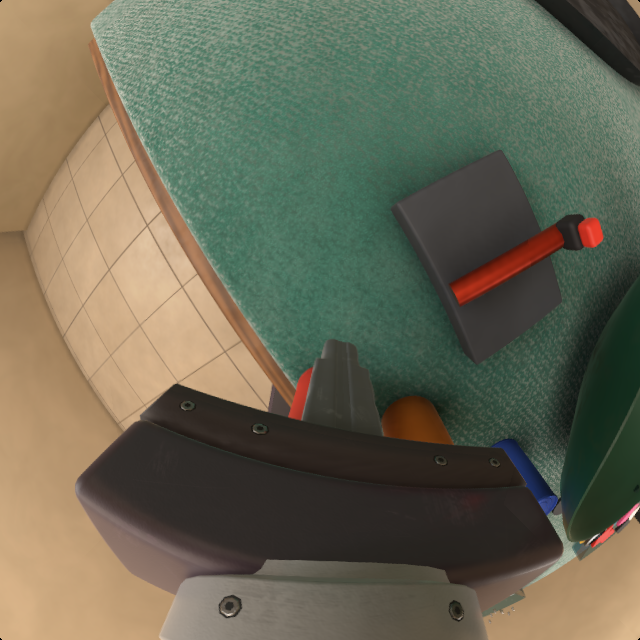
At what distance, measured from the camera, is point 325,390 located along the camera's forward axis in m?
0.112

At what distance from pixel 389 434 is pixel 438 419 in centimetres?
4.8

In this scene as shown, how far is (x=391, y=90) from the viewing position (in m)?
0.185

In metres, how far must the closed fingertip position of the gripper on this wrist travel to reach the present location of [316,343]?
0.072

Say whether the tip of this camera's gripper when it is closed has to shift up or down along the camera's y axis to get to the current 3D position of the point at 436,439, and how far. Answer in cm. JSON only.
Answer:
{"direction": "down", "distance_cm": 7.0}

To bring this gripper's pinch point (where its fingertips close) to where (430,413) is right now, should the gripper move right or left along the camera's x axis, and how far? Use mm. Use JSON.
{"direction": "right", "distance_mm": 90}

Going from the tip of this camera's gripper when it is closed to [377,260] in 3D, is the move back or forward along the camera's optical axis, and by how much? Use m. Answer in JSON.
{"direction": "forward", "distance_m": 0.047}

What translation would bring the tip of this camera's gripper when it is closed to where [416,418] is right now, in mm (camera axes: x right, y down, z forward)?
(73, 62, 36)

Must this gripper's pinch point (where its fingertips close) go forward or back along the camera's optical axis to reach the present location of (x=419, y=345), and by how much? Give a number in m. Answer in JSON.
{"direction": "forward", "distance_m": 0.064}

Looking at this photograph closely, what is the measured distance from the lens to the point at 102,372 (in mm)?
1156

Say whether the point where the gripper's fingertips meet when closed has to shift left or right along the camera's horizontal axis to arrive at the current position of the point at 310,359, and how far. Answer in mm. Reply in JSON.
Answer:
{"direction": "left", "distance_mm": 21}

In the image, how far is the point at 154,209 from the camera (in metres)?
0.920

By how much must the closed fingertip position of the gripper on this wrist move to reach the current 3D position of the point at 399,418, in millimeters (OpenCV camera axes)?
(61, 65, 48)

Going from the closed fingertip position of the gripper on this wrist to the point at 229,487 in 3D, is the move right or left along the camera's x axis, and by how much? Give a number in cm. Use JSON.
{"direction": "left", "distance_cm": 3.0}

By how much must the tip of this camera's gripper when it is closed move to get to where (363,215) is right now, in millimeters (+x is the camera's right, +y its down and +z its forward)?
(25, -116, 37)

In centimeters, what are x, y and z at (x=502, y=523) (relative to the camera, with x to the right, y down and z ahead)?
(4.2, 4.7, 4.0)

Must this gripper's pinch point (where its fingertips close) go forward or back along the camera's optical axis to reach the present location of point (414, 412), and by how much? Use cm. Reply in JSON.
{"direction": "forward", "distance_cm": 4.6}

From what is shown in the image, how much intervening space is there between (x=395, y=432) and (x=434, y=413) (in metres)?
0.044

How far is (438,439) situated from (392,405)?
7.3 cm

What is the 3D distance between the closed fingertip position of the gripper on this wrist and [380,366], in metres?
0.087
